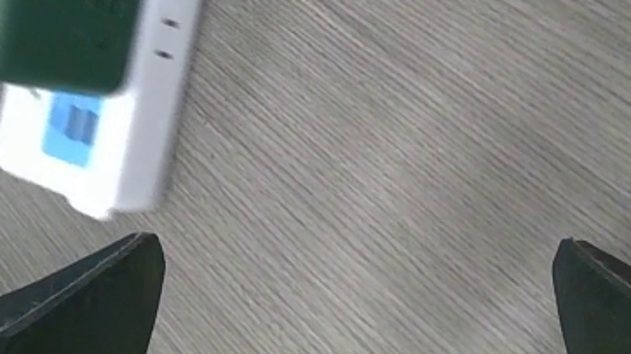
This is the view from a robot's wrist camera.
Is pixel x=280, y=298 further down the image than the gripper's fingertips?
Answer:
Yes.
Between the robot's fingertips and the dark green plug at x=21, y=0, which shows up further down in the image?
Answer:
The robot's fingertips.
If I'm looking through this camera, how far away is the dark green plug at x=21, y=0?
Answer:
Around 211 millimeters.
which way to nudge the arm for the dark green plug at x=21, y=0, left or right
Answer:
Left.
